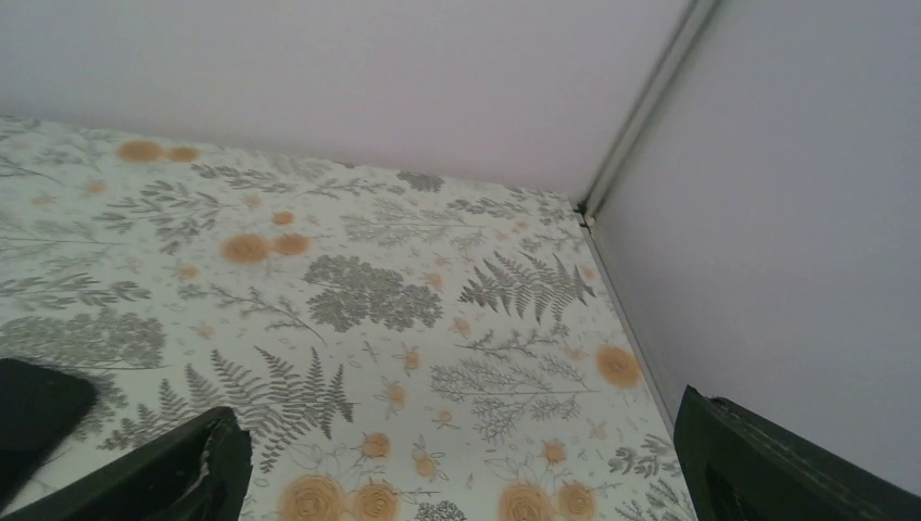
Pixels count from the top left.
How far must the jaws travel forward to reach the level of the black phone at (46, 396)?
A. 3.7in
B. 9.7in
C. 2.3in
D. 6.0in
D
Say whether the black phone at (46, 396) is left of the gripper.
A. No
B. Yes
B
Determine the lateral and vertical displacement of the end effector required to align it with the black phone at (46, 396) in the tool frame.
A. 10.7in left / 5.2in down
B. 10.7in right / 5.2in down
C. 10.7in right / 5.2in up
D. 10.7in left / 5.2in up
A
